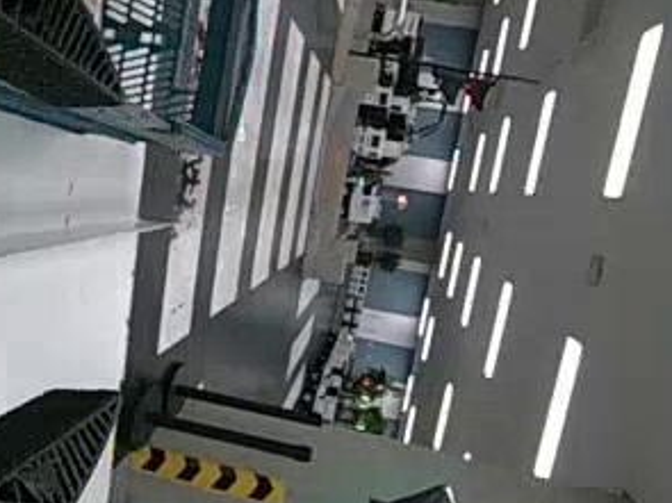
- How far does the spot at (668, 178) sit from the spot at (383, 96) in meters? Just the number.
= 6.40
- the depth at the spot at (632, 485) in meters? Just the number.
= 2.95
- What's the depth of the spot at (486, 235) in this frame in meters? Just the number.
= 8.39
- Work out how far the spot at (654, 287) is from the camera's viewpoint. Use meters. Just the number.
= 3.10
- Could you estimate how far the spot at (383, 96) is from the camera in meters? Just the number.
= 9.01
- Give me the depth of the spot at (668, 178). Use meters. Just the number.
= 3.19
